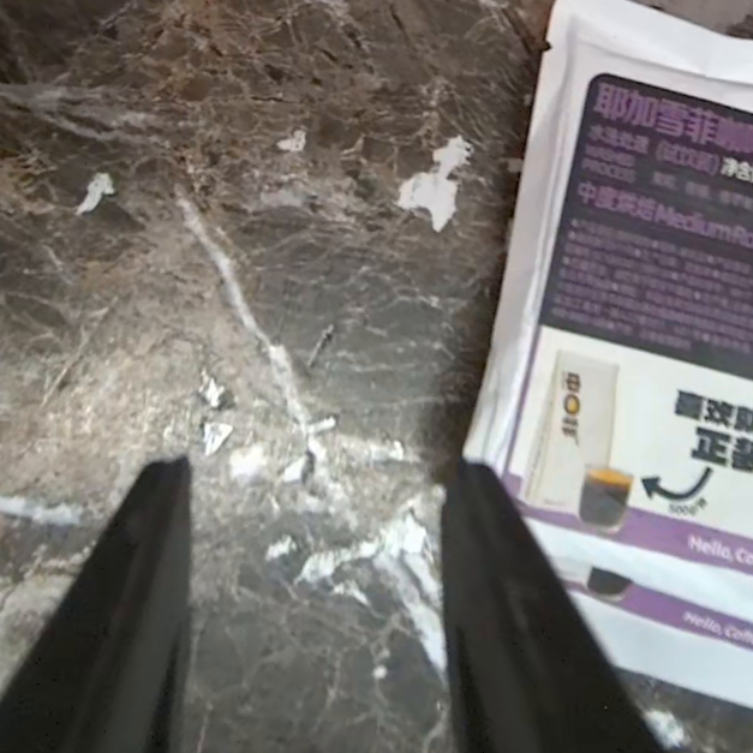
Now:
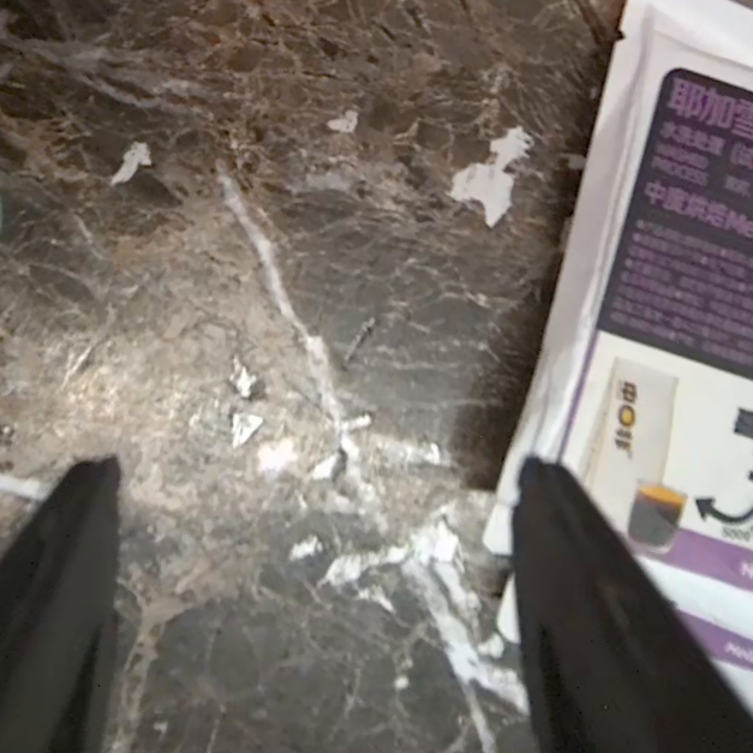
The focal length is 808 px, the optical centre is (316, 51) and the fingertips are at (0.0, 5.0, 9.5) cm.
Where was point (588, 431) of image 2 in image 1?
[536, 421]
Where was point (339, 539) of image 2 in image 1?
[311, 538]
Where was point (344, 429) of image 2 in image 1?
[310, 432]
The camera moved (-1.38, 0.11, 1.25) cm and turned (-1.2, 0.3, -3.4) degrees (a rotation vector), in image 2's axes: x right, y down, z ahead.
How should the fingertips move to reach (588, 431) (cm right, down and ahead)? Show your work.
Match in image 1: (536, 421)
Lens distortion: small
Without the rotation = (536, 421) rotated by (1.2, -0.3, 3.4) degrees = (508, 412)
Disparity in x = 508 − 588 = -80 px
Pixels from centre = 508 − 316 = 192 px
Depth = (focal length × move right − pixels from centre × move ahead) ÷ disparity = (808 × (-1.38) − 192 × 1.25) ÷ (-80) = (-1115.04 − 240) ÷ (-80) = -1355.04 ÷ (-80) = 16.9 cm
Right of the camera ≈ 5.7 cm
Down from the camera ≈ 7.5 cm
Offset = (right, down, depth) − fingertips = (5.7, 7.5, 16.9) − (0.0, 5.0, 9.5) = (5.7, 2.5, 7.4) cm
Between the fingers? no
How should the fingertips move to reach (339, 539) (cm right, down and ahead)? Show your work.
Match in image 1: (311, 538)
Lens distortion: small
Without the rotation = (311, 538) rotated by (1.2, -0.3, 3.4) degrees = (279, 514)
Disparity in x = 279 − 339 = -60 px
Pixels from centre = 279 − 316 = -37 px
Depth = (focal length × move right − pixels from centre × move ahead) ÷ disparity = (808 × (-1.38) − (-37) × 1.25) ÷ (-60) = (-1115.04 − (-46.25)) ÷ (-60) = -1068.79 ÷ (-60) = 17.8 cm
Right of the camera ≈ 0.5 cm
Down from the camera ≈ 10.1 cm
Offset = (right, down, depth) − fingertips = (0.5, 10.1, 17.8) − (0.0, 5.0, 9.5) = (0.5, 5.1, 8.3) cm
Between the fingers? no
